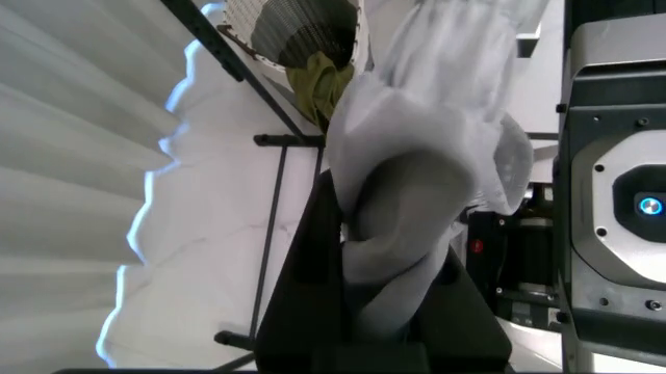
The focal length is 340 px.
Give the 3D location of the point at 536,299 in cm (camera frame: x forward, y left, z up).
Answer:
(75.7, -46.3, -25.0)

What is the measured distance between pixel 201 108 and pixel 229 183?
38.9 centimetres

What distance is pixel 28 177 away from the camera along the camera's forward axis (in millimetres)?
956

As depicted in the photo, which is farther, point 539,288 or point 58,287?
point 58,287

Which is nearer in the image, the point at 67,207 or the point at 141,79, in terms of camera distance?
the point at 67,207

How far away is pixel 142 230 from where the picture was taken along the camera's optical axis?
1.347 m

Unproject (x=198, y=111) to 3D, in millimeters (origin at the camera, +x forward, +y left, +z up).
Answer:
(1436, 569, 333)

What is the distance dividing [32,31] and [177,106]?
0.580 meters

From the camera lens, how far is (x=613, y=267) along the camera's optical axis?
29.9cm

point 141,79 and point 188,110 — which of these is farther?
point 188,110

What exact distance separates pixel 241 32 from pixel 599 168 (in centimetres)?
95.5

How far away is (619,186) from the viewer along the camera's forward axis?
0.306 meters

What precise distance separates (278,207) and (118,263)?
2.050ft

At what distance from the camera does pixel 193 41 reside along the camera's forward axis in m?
1.499

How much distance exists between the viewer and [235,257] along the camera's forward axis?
47.46 inches

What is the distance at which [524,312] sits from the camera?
0.750 metres

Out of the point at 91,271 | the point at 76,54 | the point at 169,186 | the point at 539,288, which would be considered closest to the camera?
the point at 539,288

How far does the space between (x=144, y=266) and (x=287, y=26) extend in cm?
105.1

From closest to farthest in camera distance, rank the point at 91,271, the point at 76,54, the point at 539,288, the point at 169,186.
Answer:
the point at 539,288 → the point at 76,54 → the point at 91,271 → the point at 169,186

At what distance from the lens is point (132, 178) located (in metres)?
1.310

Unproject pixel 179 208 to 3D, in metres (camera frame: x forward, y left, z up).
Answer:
(1.328, 0.599, -0.076)

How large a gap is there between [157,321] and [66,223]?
456mm

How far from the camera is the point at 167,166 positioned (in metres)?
1.391
